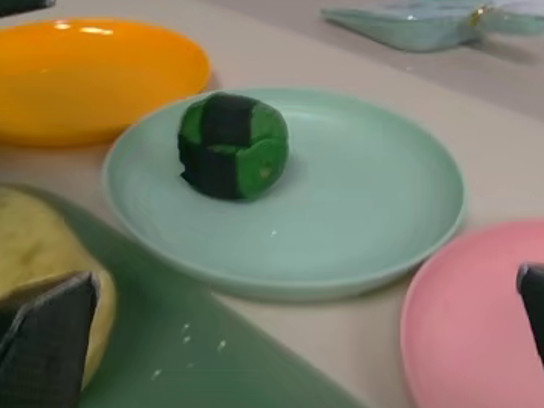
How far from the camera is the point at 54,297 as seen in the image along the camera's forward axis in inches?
3.20

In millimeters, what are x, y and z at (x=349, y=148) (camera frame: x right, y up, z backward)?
(46, 33, -370)

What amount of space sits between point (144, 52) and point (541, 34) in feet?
1.131

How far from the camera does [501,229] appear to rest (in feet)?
0.982

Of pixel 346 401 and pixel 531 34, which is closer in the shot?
pixel 346 401

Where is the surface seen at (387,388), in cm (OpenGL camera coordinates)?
(4.5, -7.2, -23.1)

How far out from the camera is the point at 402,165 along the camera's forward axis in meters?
0.346

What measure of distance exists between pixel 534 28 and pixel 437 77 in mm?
120

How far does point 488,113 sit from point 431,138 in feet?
0.371

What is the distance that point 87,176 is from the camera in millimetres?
346

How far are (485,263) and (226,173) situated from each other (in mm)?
136

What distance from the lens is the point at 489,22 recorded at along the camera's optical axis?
55.4 centimetres

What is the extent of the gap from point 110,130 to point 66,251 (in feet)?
0.618

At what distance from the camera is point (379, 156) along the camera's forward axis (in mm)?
357

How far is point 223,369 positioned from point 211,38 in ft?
1.226

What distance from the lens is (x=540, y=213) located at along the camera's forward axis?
340 mm

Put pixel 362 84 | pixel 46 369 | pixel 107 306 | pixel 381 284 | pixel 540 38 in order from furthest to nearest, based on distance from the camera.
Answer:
1. pixel 540 38
2. pixel 362 84
3. pixel 381 284
4. pixel 107 306
5. pixel 46 369

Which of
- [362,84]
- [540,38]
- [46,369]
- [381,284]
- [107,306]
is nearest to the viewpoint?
[46,369]

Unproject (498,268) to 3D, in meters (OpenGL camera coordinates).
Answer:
(0.107, -0.031, -0.286)

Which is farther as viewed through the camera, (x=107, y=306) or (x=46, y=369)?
(x=107, y=306)

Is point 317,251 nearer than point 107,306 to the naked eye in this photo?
No

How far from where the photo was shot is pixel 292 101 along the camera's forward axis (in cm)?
40.4

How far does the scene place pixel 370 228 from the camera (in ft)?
1.005
